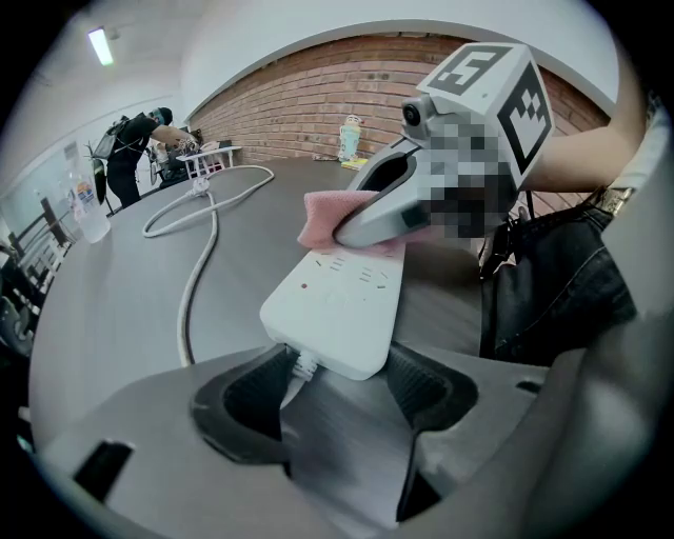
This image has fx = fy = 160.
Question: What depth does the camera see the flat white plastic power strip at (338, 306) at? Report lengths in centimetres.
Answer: 10.2 centimetres

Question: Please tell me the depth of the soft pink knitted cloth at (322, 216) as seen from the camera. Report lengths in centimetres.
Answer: 11.8 centimetres

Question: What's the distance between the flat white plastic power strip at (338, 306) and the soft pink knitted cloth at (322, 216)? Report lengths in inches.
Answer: 2.7 inches

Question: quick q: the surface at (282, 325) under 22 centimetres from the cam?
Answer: yep

